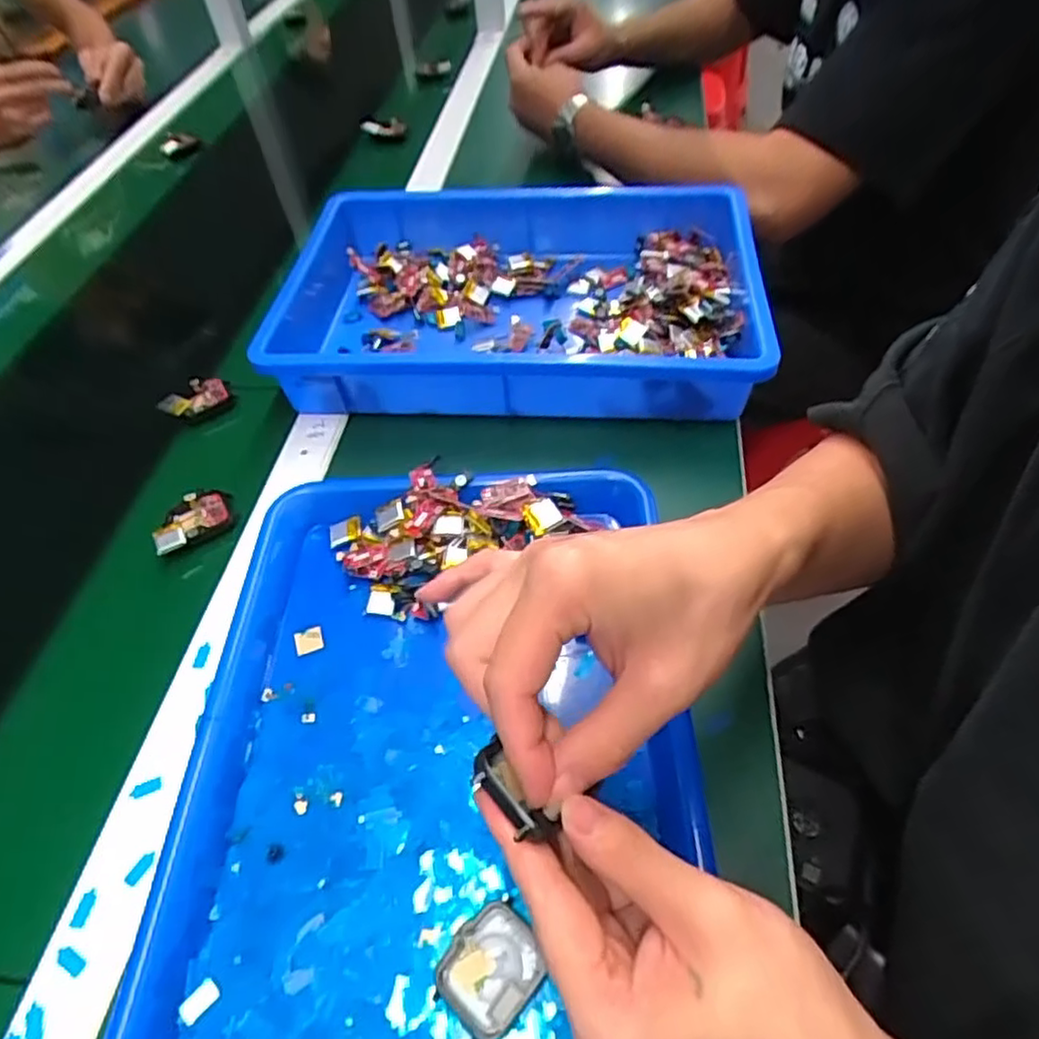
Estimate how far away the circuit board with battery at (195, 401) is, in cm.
54.8
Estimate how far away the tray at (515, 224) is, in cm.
56.2
